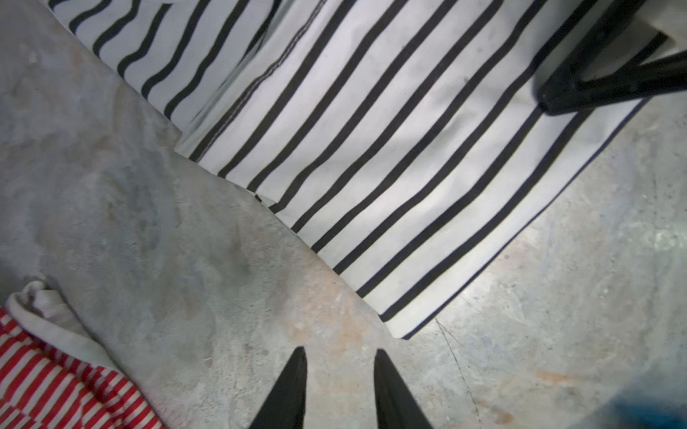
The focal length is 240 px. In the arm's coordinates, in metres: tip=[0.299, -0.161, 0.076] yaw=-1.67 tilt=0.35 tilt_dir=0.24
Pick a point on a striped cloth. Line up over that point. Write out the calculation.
Striped cloth: pixel (175, 47)
Where the gripper would land: (349, 284)
Offset right in the image ≈ -0.111 m
Offset up in the image ≈ 0.145 m
Image right, in the arm's axes = (cos(yaw), sin(yaw)) = (cos(-1.67), sin(-1.67)) = (-0.099, -0.995)
Image up, in the arm's axes = (-sin(yaw), cos(yaw)) = (0.995, -0.099)
Move = offset right × image right + offset up × image up = -0.111 × (-0.099, -0.995) + 0.145 × (0.995, -0.099) = (0.155, 0.096) m
Goal = tip + move = (0.299, -0.161) + (0.155, 0.096) = (0.454, -0.065) m
Length of the move = √(0.155² + 0.096²) = 0.182 m
Lined up to begin with (within 0.02 m)? 0.182 ≥ 0.02, so no
